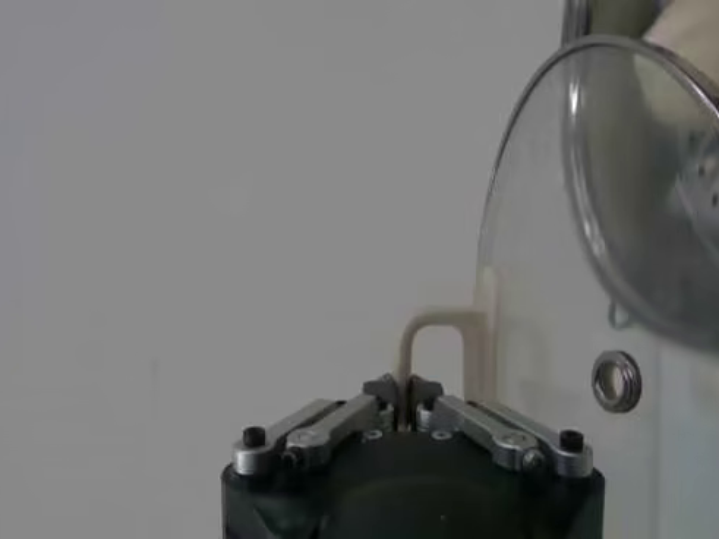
**Depth estimate for point (28, 293), please. Reply in plain English.**
Point (28, 293) lies at roughly 0.554 m from the camera.

**Depth estimate for point (148, 460), please. Reply in plain English.**
Point (148, 460) lies at roughly 0.563 m from the camera.

**Depth estimate for point (138, 82), please. Reply in plain English.**
Point (138, 82) lies at roughly 0.542 m from the camera.

**Depth estimate for point (488, 62), please. Reply in plain English.**
Point (488, 62) lies at roughly 0.554 m from the camera.

**Depth estimate for point (78, 441), please. Reply in plain English.**
Point (78, 441) lies at roughly 0.565 m from the camera.

**Depth estimate for point (138, 283), please. Reply in plain English.**
Point (138, 283) lies at roughly 0.552 m from the camera.

**Distance between point (78, 441) and point (138, 283) please
Reply in plain English.**
Between point (78, 441) and point (138, 283), the distance is 0.200 m.

**depth of point (331, 30)
Reply in plain English.**
The z-distance from the camera to point (331, 30) is 0.547 m.

